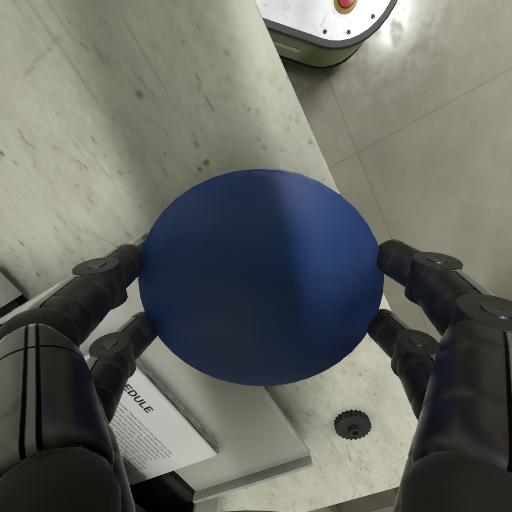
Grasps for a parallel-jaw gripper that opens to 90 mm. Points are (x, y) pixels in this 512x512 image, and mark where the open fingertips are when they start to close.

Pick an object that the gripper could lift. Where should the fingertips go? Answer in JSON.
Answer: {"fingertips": [[324, 430], [381, 418]]}

